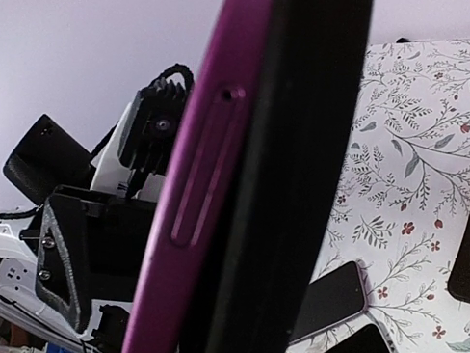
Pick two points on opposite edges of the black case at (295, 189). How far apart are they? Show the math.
Actual size ~ 1.4 cm
Endpoints: (240, 179), (332, 197)
Apparent size = sqrt((332 - 240)**2 + (197 - 179)**2) = 94 px
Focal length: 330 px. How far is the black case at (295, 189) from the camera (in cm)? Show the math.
Distance = focal length * actual size / apparent size = 330 * 1.4 / 94 = 4.9 cm
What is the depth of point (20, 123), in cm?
58.1
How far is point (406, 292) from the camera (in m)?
0.290
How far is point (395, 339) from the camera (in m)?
0.270
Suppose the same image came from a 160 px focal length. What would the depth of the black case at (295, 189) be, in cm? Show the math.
Distance = focal length * actual size / apparent size = 160 * 1.4 / 94 = 2.4 cm
